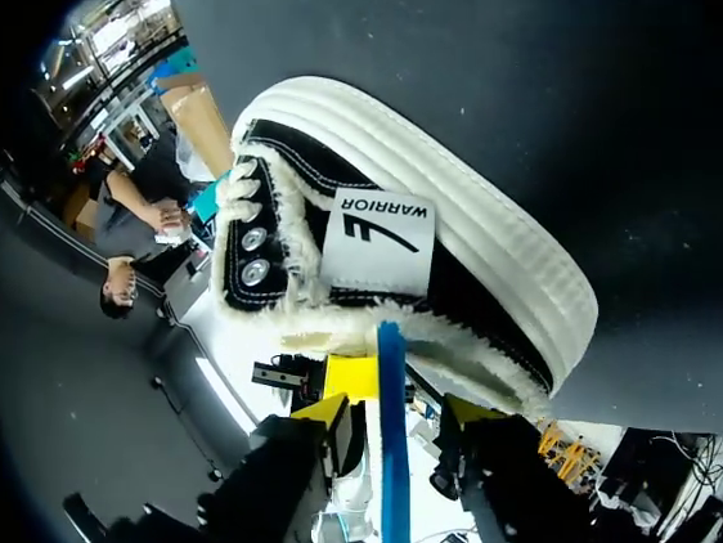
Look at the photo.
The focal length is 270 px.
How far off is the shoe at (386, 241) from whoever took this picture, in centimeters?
9.7
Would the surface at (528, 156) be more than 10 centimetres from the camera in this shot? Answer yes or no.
no
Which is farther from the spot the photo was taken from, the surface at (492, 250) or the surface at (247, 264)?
surface at (247, 264)
